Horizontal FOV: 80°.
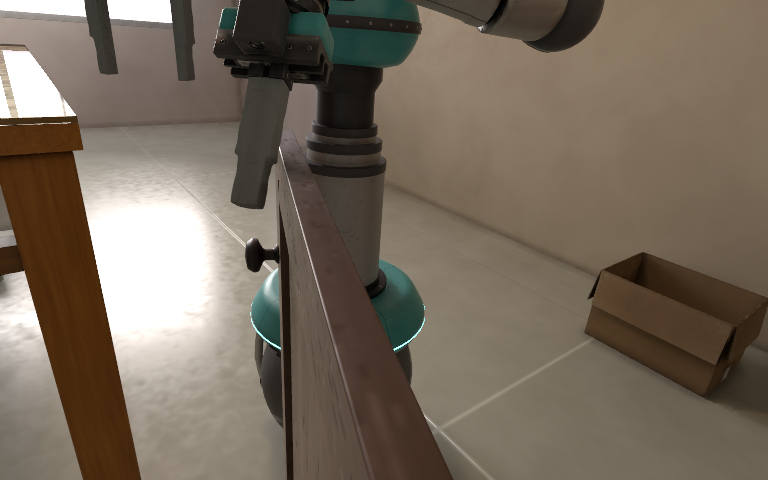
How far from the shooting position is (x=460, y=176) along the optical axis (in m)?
2.465

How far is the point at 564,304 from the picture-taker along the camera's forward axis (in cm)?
171.6

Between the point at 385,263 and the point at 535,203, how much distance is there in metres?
1.302

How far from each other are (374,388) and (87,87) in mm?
4771

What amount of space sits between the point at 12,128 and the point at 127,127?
4.250m

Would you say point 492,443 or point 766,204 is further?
point 766,204

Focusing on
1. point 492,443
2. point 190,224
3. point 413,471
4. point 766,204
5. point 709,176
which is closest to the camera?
point 413,471

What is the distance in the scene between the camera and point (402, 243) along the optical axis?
214.3cm

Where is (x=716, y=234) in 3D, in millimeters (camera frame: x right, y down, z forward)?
(1140, -19, 1561)

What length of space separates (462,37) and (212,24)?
306.4 centimetres

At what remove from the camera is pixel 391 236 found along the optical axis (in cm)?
221.2

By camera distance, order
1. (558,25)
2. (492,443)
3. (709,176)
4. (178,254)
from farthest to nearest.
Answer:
(178,254) → (709,176) → (492,443) → (558,25)

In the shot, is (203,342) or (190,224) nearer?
(203,342)

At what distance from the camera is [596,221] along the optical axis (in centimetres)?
189.7

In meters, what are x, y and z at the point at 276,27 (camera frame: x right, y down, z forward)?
(-0.075, -0.148, 0.317)

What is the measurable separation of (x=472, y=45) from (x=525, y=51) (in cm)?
31.8

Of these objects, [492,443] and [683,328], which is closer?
[492,443]

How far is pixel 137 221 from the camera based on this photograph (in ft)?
7.156

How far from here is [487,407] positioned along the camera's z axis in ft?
3.923

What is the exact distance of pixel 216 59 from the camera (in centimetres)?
445.8

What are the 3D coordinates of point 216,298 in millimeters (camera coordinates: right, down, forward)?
(-588, 205, 1598)

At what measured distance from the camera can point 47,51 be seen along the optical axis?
12.068ft

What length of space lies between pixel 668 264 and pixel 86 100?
4.472m
